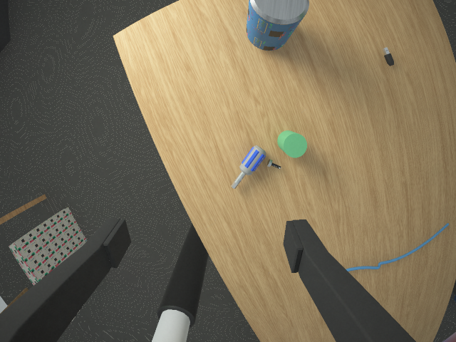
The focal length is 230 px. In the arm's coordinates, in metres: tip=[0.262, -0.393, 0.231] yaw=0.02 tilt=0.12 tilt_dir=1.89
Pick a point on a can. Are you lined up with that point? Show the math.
Can: at (273, 21)
Going straight down, the gripper lands at: (229, 140)
Error right in the picture ≈ 0.051 m
Error up in the picture ≈ 0.144 m
Picture right, in the arm's axes = (cos(yaw), sin(yaw)) = (cos(0.02), sin(0.02)) = (1.000, 0.020)
Picture up, in the arm's axes = (-sin(yaw), cos(yaw)) = (-0.020, 1.000)
Move = error right × picture right + error up × picture up = 0.051 × (1.000, 0.020) + 0.144 × (-0.020, 1.000) = (0.048, 0.145) m
New position = tip + move = (0.262, -0.393) + (0.048, 0.145) = (0.310, -0.248) m
Length of the move = √(0.048² + 0.145²) = 0.153 m
Lined up (within 0.02 m)? 0.153 ≥ 0.02, so no
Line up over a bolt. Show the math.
Bolt: at (273, 164)
Going straight down, the gripper lands at: (229, 140)
Error right in the picture ≈ 0.067 m
Error up in the picture ≈ -0.036 m
Picture right, in the arm's axes = (cos(yaw), sin(yaw)) = (cos(0.02), sin(0.02)) = (1.000, 0.020)
Picture up, in the arm's axes = (-sin(yaw), cos(yaw)) = (-0.020, 1.000)
Move = error right × picture right + error up × picture up = 0.067 × (1.000, 0.020) + (-0.036) × (-0.020, 1.000) = (0.068, -0.035) m
New position = tip + move = (0.262, -0.393) + (0.068, -0.035) = (0.330, -0.428) m
Length of the move = √(0.068² + (-0.035)²) = 0.076 m
Lined up before the move (within 0.02 m)? 0.076 ≥ 0.02, so no
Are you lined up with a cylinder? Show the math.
Cylinder: at (292, 143)
Going straight down, the gripper lands at: (229, 140)
Error right in the picture ≈ 0.086 m
Error up in the picture ≈ 0.003 m
Picture right, in the arm's axes = (cos(yaw), sin(yaw)) = (cos(0.02), sin(0.02)) = (1.000, 0.020)
Picture up, in the arm's axes = (-sin(yaw), cos(yaw)) = (-0.020, 1.000)
Move = error right × picture right + error up × picture up = 0.086 × (1.000, 0.020) + 0.003 × (-0.020, 1.000) = (0.086, 0.005) m
New position = tip + move = (0.262, -0.393) + (0.086, 0.005) = (0.348, -0.388) m
Length of the move = √(0.086² + 0.005²) = 0.086 m
Lined up (within 0.02 m)? 0.086 ≥ 0.02, so no
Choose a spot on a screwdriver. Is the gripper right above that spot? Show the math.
Screwdriver: at (250, 164)
Going straight down, the gripper lands at: (229, 140)
Error right in the picture ≈ 0.030 m
Error up in the picture ≈ -0.032 m
Picture right, in the arm's axes = (cos(yaw), sin(yaw)) = (cos(0.02), sin(0.02)) = (1.000, 0.020)
Picture up, in the arm's axes = (-sin(yaw), cos(yaw)) = (-0.020, 1.000)
Move = error right × picture right + error up × picture up = 0.030 × (1.000, 0.020) + (-0.032) × (-0.020, 1.000) = (0.031, -0.031) m
New position = tip + move = (0.262, -0.393) + (0.031, -0.031) = (0.293, -0.424) m
Length of the move = √(0.031² + (-0.031)²) = 0.044 m
Lined up (within 0.02 m)? 0.044 ≥ 0.02, so no
